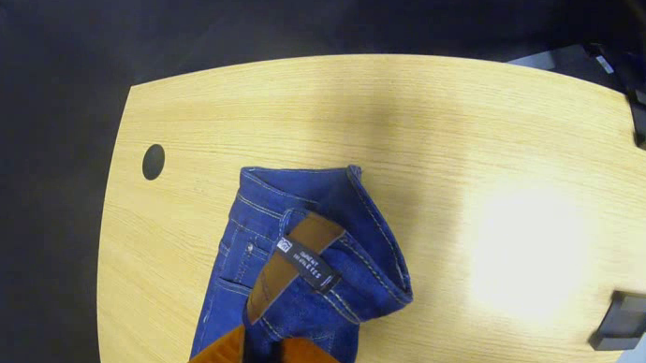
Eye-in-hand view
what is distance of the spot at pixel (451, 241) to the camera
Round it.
Approx. 0.21 m

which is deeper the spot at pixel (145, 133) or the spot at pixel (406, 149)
The spot at pixel (145, 133)

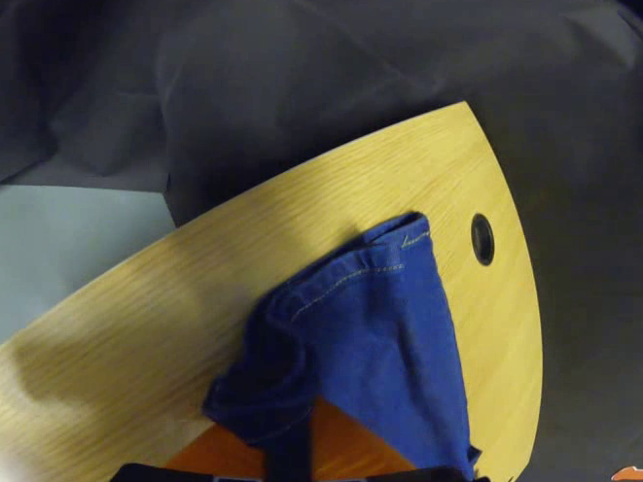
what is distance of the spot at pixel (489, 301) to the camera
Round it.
Approx. 0.28 m

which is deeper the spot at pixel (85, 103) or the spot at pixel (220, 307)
The spot at pixel (85, 103)

